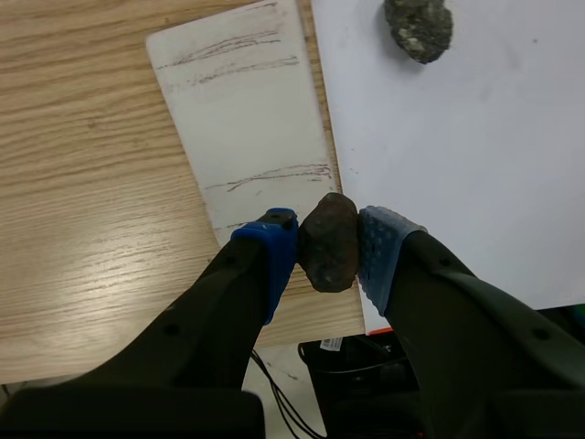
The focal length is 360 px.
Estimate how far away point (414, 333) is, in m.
0.104
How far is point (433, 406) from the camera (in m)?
0.094
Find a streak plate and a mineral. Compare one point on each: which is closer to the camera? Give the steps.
Streak plate: pixel (248, 120), depth ~ 15.4 cm
Mineral: pixel (329, 245), depth ~ 12.8 cm
Compare the depths: 12.8 < 15.4
Answer: mineral
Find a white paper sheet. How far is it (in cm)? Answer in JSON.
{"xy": [475, 137], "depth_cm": 16.7}
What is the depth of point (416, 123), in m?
0.165
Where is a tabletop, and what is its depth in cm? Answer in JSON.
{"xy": [83, 183], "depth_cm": 18.2}
